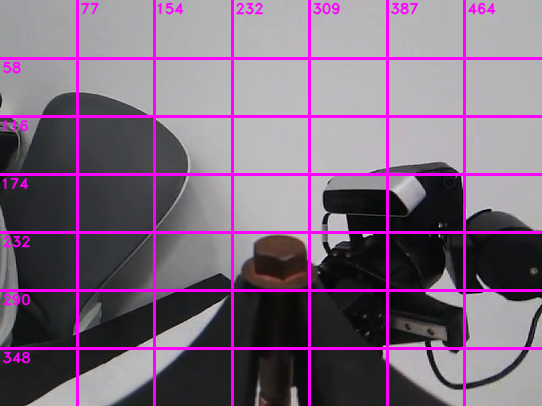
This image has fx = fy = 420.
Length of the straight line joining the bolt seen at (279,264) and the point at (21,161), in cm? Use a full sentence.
In the real scene, the bolt seen at (279,264) and the point at (21,161) are separated by 135.6 centimeters, point to point.
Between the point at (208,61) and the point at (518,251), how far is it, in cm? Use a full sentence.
distance from the point at (518,251) to the point at (208,61) is roughly 68.6 centimeters
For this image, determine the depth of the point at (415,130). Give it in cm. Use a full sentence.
The range from the camera to the point at (415,130) is 66.1 centimeters.
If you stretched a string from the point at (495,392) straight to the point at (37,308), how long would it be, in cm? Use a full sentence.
The distance from the point at (495,392) to the point at (37,308) is 90.0 centimeters.
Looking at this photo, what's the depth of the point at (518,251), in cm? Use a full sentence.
Looking through the camera, the point at (518,251) is about 32.2 centimeters away.
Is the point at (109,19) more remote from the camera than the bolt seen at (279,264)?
yes
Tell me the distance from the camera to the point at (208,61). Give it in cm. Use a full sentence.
The camera is separated from the point at (208,61) by 85.1 centimeters.
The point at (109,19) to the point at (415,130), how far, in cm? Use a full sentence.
The distance of the point at (109,19) from the point at (415,130) is about 73.7 centimeters.
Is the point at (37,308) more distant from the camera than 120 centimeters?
no
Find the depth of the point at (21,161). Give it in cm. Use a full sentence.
The point at (21,161) has a depth from the camera of 123.6 centimeters.
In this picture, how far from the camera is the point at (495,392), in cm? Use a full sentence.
The point at (495,392) appears at a camera distance of 67.8 centimeters.
